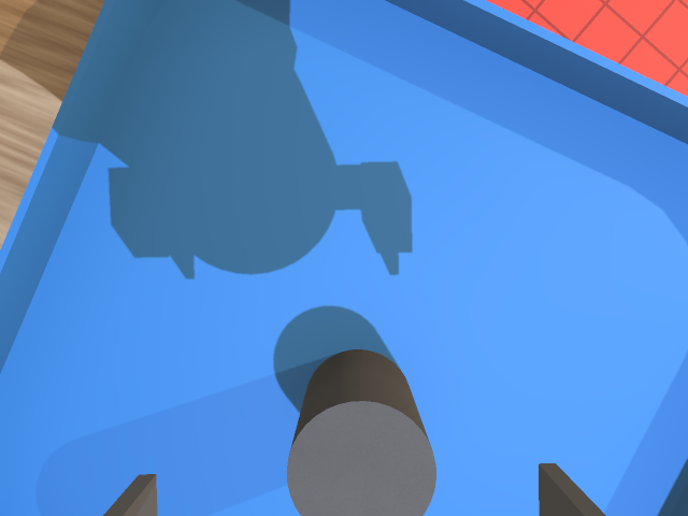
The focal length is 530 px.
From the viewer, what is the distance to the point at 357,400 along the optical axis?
0.546ft

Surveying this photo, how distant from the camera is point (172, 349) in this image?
0.234m

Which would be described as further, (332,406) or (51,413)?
(51,413)

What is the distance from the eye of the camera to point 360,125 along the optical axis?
8.92 inches

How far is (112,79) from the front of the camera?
8.51 inches

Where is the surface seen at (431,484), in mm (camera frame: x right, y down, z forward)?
(28, 72, 167)

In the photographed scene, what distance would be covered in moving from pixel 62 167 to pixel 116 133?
0.028m

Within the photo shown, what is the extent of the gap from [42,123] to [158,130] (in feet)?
0.172

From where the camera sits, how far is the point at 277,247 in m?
0.230

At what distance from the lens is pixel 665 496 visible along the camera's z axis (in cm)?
23.6

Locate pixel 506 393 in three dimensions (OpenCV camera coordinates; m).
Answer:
(0.072, 0.060, 0.234)

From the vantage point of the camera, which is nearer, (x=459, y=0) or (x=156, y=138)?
(x=459, y=0)

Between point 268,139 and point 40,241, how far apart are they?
0.104 metres

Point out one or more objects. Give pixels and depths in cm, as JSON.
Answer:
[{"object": "tray", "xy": [338, 232], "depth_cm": 23.0}, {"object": "cylinder", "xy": [360, 442], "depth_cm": 16.6}]

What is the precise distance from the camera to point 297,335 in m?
0.233

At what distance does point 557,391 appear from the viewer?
0.765ft

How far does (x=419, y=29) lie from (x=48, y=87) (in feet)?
0.533

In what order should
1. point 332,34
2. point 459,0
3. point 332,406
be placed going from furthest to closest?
1. point 332,34
2. point 459,0
3. point 332,406
